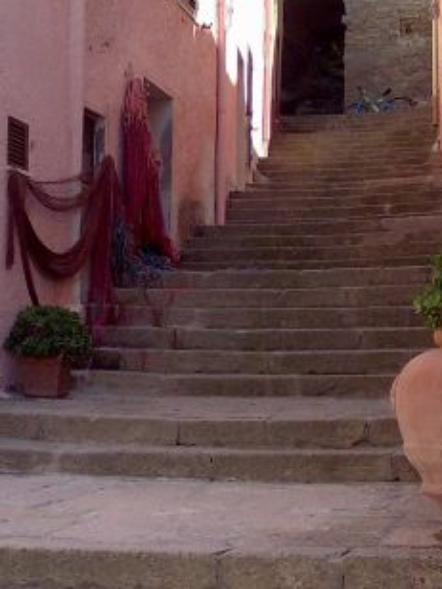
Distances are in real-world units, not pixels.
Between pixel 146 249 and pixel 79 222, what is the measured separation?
1537 millimetres

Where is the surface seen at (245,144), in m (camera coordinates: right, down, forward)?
(0.33, -2.01, 17.58)

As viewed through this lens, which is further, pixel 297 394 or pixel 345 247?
pixel 345 247

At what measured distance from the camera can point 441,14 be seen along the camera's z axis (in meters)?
18.4

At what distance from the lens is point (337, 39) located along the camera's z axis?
28.4 meters

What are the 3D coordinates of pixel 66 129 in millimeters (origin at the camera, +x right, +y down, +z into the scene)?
(-1203, -1285, 10129)

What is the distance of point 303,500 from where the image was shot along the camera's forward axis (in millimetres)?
6172

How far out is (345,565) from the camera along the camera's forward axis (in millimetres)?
4530

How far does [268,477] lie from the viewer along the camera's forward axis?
274 inches

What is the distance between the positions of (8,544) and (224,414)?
10.2 feet

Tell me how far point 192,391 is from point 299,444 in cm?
178

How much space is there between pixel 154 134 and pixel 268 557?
8.92 metres

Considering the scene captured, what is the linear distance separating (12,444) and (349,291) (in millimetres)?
3742

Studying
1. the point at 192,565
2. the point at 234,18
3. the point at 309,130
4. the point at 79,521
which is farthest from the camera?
the point at 309,130

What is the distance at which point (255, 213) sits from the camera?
14.8m

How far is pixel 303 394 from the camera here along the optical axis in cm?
885

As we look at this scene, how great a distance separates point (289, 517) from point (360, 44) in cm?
2097

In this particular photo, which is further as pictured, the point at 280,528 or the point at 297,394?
the point at 297,394

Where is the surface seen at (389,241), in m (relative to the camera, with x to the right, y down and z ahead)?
(1.54, -0.49, 12.13)

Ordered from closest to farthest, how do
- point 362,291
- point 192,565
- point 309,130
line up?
point 192,565 < point 362,291 < point 309,130

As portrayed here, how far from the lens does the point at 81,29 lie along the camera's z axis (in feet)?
33.7

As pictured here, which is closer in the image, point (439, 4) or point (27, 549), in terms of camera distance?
point (27, 549)

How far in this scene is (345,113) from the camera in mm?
24380
